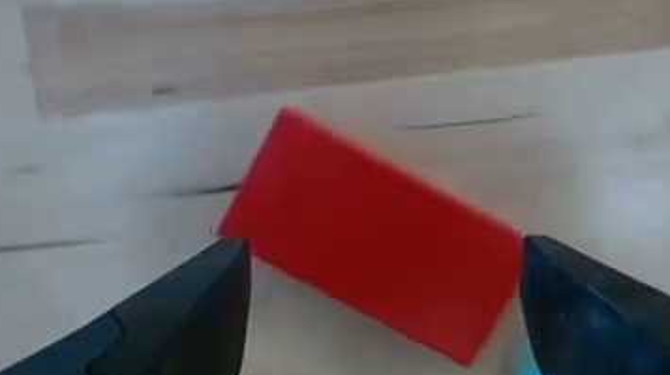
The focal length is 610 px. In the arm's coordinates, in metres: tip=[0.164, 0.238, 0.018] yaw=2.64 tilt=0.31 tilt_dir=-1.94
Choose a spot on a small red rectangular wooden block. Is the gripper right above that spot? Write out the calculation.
Small red rectangular wooden block: at (370, 231)
Where the gripper would land: (389, 252)
Offset right in the image ≈ -0.004 m
Offset up in the image ≈ 0.005 m
Image right, in the arm's axes = (cos(yaw), sin(yaw)) = (cos(2.64), sin(2.64)) = (-0.877, 0.481)
Image up, in the arm's axes = (-sin(yaw), cos(yaw)) = (-0.481, -0.877)
Move = offset right × image right + offset up × image up = -0.004 × (-0.877, 0.481) + 0.005 × (-0.481, -0.877) = (0.001, -0.006) m
Goal = tip + move = (0.164, 0.238) + (0.001, -0.006) = (0.165, 0.232) m
Distance to move = √(0.001² + (-0.006)²) = 0.006 m
Lined up (within 0.02 m)? 0.006 < 0.02, so yes
